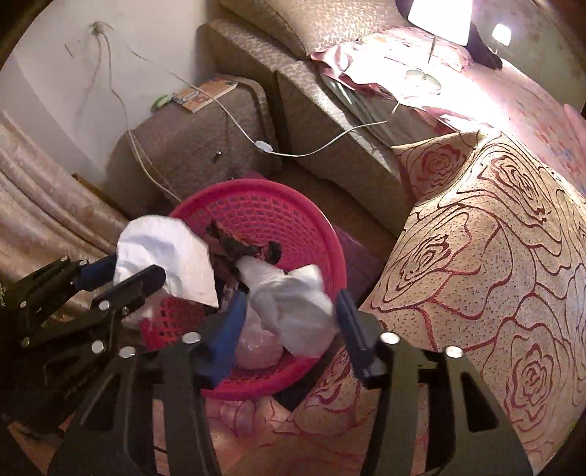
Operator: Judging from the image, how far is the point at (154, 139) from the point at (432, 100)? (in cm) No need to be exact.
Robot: 80 centimetres.
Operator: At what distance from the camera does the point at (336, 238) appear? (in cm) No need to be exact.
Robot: 18 centimetres.
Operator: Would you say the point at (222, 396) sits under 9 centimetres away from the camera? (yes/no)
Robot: No.
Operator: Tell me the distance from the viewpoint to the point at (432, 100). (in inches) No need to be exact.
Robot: 16 inches.
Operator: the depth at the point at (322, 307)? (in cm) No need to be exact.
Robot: 11 centimetres.
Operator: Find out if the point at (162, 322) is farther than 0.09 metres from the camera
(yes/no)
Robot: Yes.
